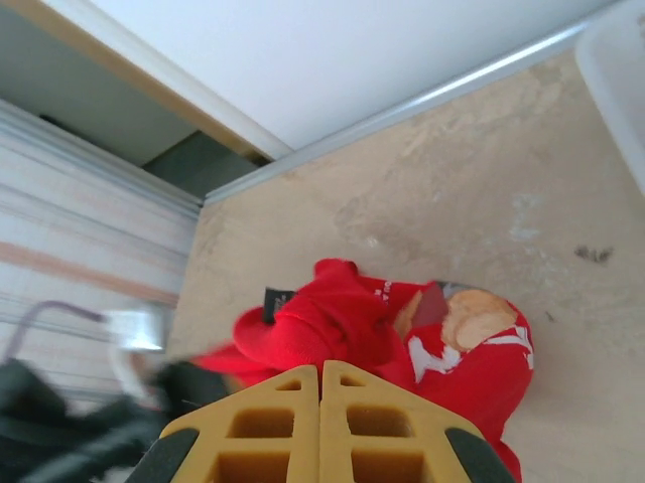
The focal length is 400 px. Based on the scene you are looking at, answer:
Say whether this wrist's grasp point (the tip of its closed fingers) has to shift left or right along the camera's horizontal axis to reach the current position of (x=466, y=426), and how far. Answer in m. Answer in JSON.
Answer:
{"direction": "right", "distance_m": 0.023}

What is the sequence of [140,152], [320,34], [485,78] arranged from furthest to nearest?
[140,152], [320,34], [485,78]

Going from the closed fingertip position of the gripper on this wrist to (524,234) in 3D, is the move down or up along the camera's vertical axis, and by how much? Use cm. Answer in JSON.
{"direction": "up", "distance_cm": 3.8}

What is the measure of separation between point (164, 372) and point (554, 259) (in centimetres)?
39.1

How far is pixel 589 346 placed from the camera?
0.357 meters

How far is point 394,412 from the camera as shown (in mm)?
72

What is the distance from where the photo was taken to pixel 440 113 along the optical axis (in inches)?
22.86

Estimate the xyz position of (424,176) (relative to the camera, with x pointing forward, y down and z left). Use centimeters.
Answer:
(55.7, -8.8, -14.7)

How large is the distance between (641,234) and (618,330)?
0.301 ft

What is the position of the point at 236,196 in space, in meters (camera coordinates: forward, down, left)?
(0.894, -0.095, 0.188)

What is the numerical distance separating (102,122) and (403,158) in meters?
3.381

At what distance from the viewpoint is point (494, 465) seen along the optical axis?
0.055 m

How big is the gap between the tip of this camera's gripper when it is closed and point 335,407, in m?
0.024

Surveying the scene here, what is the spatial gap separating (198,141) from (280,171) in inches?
106.38

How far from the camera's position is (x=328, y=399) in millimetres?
73

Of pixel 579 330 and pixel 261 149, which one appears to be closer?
pixel 579 330

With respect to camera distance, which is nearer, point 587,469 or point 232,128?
point 587,469

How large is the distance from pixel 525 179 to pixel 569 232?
8.4 centimetres

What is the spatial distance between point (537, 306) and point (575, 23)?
0.370 m

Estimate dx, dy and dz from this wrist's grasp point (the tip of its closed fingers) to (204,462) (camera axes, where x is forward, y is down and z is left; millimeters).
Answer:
(-38, -2, 17)

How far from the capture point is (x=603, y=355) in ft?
1.144

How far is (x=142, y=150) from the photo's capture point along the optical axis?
3.556 meters

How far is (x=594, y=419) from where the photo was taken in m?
0.337

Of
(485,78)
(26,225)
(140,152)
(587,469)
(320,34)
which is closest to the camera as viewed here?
(587,469)

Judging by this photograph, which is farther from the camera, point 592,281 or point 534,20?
point 534,20

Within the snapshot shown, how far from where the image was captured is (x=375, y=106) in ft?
2.436

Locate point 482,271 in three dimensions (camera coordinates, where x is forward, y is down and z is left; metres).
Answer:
(0.451, 0.037, -0.185)
